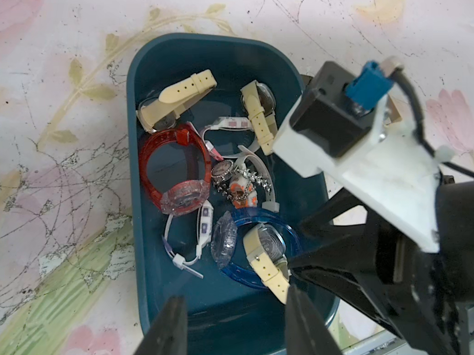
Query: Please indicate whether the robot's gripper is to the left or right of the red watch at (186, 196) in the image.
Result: right
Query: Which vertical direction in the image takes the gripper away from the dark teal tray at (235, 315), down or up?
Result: up
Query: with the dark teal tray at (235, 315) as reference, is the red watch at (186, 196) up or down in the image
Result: up
